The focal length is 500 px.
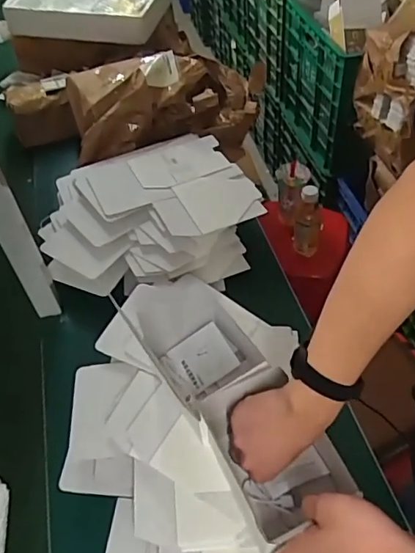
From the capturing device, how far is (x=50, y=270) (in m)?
0.90

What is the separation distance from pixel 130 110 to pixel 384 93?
0.64m

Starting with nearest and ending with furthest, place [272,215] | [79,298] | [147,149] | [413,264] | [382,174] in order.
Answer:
[413,264] < [79,298] < [147,149] < [382,174] < [272,215]

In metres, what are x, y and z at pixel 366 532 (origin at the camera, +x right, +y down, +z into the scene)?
(0.133, 0.212, 0.433)

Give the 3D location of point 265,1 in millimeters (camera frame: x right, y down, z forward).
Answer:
(213, -1018, 1775)

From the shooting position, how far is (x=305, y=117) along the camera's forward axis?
170.1 cm

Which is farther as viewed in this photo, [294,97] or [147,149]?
[294,97]

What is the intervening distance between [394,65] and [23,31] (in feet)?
3.22

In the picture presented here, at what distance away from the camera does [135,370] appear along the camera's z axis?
748 mm

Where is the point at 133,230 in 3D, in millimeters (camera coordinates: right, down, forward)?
(-133, -84, 897)

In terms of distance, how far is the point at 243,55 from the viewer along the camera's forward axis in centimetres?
228.4

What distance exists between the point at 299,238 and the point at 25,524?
918 mm

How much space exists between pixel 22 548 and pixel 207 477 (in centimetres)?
33.7

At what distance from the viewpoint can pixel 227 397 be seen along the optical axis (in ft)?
1.97

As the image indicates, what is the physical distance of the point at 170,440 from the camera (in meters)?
0.66

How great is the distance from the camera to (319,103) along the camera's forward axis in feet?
5.12

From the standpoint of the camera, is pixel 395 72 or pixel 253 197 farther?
pixel 395 72

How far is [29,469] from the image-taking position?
808mm

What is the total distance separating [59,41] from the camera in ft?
4.40

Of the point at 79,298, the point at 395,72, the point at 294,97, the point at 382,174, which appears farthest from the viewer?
the point at 294,97

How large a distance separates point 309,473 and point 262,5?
174.8 cm

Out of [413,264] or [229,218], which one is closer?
[413,264]

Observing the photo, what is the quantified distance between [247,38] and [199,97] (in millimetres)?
1201
